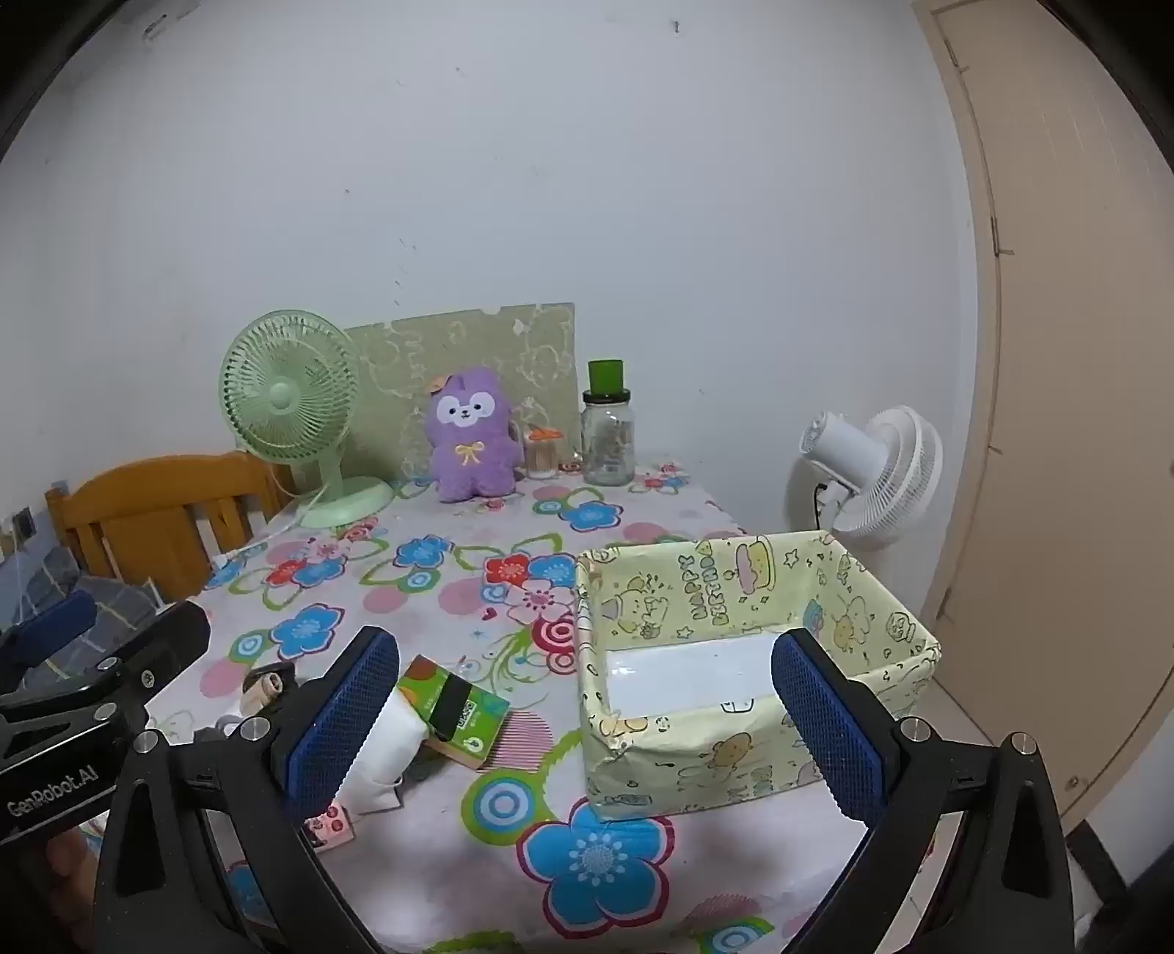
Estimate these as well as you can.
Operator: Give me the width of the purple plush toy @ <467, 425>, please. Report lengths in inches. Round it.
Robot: It's about 5 inches across.
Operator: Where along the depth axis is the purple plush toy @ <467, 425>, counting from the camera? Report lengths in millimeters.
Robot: It's about 653 millimeters away.
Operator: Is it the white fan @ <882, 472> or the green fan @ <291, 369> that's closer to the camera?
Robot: The green fan is in front.
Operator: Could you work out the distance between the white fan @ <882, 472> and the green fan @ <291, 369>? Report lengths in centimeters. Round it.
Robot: I get 94 centimeters.
